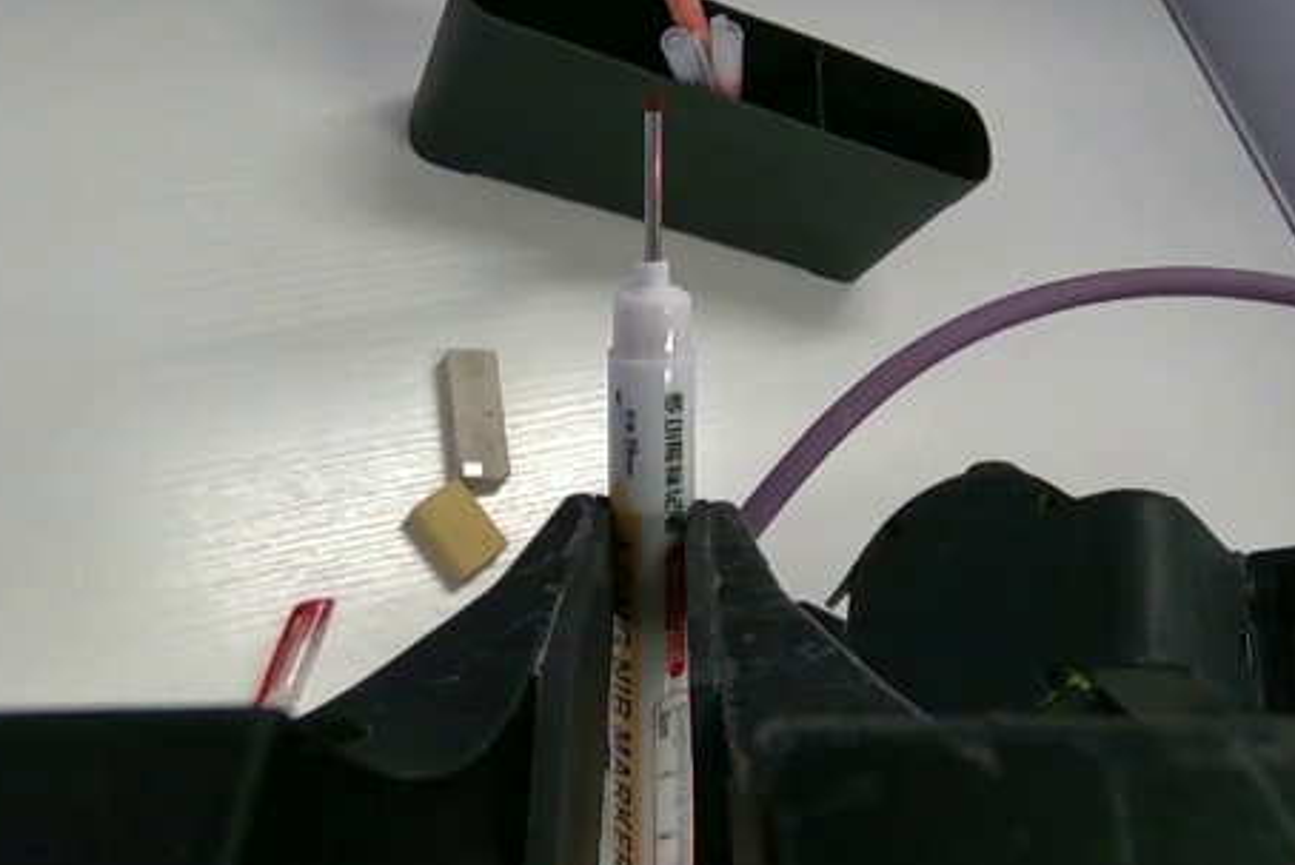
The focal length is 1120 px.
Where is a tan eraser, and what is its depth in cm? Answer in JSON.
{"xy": [449, 523], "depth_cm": 40.6}
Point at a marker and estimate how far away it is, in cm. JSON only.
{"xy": [651, 318], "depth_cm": 13.6}
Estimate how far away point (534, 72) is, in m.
0.42
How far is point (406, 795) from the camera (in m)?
0.05
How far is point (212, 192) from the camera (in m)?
0.43
